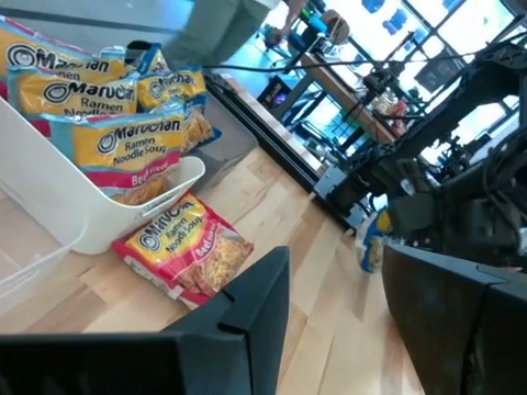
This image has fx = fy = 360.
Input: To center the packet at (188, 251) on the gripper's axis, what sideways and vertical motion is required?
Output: 13.0 cm left, 11.9 cm down
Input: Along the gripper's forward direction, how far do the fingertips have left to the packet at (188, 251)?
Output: 23.1 cm
